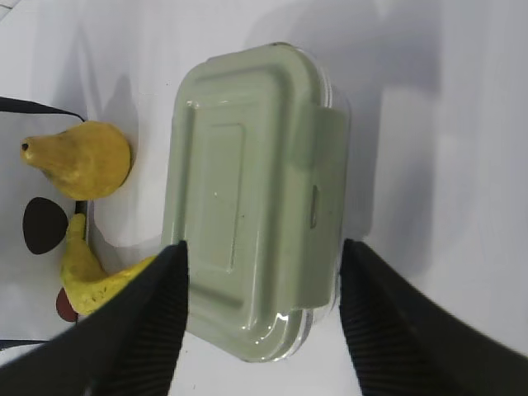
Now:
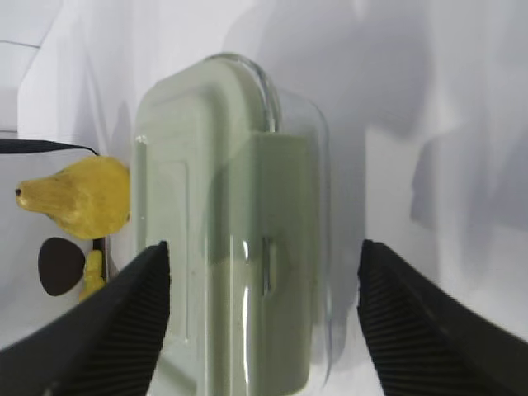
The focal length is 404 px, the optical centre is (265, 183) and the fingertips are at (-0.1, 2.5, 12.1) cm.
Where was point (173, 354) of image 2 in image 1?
[214, 282]
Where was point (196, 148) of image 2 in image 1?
[259, 115]
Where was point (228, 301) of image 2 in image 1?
[279, 234]
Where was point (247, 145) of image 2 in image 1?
[309, 115]
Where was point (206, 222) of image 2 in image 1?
[265, 174]
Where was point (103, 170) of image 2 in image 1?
[106, 135]
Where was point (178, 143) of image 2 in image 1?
[237, 110]
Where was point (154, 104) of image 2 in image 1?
[207, 76]
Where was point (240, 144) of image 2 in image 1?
[303, 114]
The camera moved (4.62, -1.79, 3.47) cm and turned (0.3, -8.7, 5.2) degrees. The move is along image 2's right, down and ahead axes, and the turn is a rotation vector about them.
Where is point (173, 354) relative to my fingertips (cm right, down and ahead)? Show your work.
Match in image 1: (214, 282)
Lens distortion: small
With the camera's turn undone = (214, 282) rotated by (-0.3, 8.7, -5.2) degrees = (285, 285)
Parallax in x = 285 - 173 = 112 px
Pixels from centre = 285 - 265 = 20 px
Depth = (focal length × move right - pixels from centre × move ahead) / parallax = (404 × 4.62 - 20 × 3.47) / 112 = (1866.48 - 69.4) / 112 = 1797.08 / 112 = 16.0 cm
Right of the camera = (x - centre x) × depth / focal length = (173 - 265) × 16.0 / 404 = -3.6 cm
Down from the camera = (y - centre y) × depth / focal length = (354 - 183) × 16.0 / 404 = 6.8 cm
Offset = (right, down, depth) - fingertips = (-3.6, 6.8, 16.0) - (-0.1, 2.5, 12.1) = (-3.5, 4.3, 3.9) cm
Would closing now pinch that exact spot? no
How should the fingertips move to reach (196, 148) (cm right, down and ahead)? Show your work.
Match in image 1: (259, 115)
Lens distortion: small
With the camera's turn undone = (259, 115) rotated by (-0.3, 8.7, -5.2) degrees = (314, 115)
Parallax in x = 314 - 196 = 118 px
Pixels from centre = 314 - 265 = 49 px
Depth = (focal length × move right - pixels from centre × move ahead) / parallax = (404 × 4.62 - 49 × 3.47) / 118 = (1866.48 - 170.03) / 118 = 1696.45 / 118 = 14.4 cm
Right of the camera = (x - centre x) × depth / focal length = (196 - 265) × 14.4 / 404 = -2.5 cm
Down from the camera = (y - centre y) × depth / focal length = (148 - 183) × 14.4 / 404 = -1.2 cm
Offset = (right, down, depth) - fingertips = (-2.5, -1.2, 14.4) - (-0.1, 2.5, 12.1) = (-2.4, -3.7, 2.3) cm
Would closing now pinch that exact spot? no
